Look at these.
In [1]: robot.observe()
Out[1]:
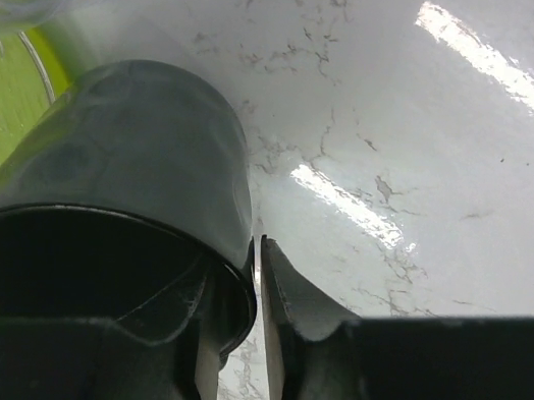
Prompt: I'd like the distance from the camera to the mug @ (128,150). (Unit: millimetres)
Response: 114

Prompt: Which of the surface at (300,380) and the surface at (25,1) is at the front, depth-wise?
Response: surface at (300,380)

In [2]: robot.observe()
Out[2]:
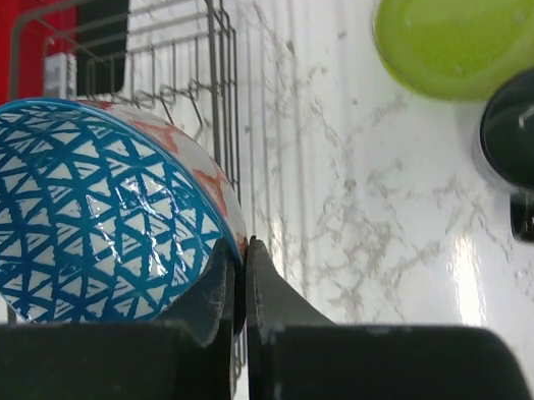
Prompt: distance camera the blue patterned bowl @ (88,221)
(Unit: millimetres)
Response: 180

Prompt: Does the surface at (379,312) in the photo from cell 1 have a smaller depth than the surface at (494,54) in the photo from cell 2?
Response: yes

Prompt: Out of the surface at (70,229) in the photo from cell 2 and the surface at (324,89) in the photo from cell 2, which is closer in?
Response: surface at (70,229) in the photo from cell 2

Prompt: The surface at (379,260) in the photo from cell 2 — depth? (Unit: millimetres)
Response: 390

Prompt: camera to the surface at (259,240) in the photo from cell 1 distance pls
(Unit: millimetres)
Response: 208

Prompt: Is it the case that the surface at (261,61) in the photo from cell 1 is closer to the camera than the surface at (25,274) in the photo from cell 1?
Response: no

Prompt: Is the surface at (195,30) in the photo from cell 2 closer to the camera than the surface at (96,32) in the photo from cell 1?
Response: no

